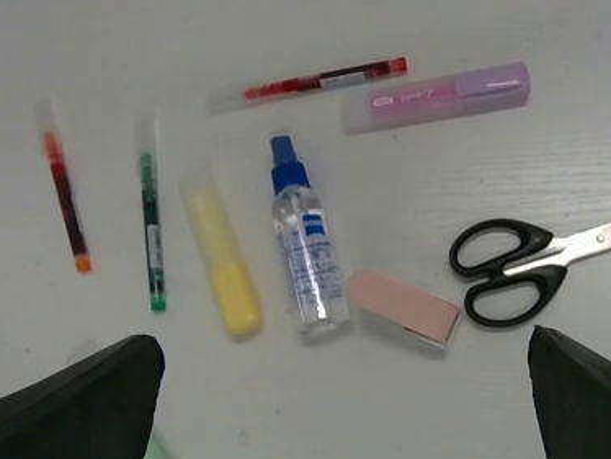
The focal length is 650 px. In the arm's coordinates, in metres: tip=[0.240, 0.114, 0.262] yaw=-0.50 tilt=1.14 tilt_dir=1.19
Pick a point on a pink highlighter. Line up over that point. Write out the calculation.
Pink highlighter: at (435, 100)
Spot straight below the gripper: (462, 398)
Offset right in the image: about -0.006 m
Offset up in the image: about 0.182 m
Image right, in the arm's axes = (cos(yaw), sin(yaw)) = (cos(-0.50), sin(-0.50)) = (0.878, -0.479)
Image up, in the arm's axes = (-sin(yaw), cos(yaw)) = (0.479, 0.878)
Move = offset right * image right + offset up * image up = -0.006 * (0.878, -0.479) + 0.182 * (0.479, 0.878) = (0.082, 0.163) m
Target = tip + move = (0.240, 0.114) + (0.082, 0.163) = (0.322, 0.277) m
Length of the move = sqrt(0.082^2 + 0.163^2) = 0.182 m
Lined up already (within 0.02 m)? 0.182 >= 0.02, so no
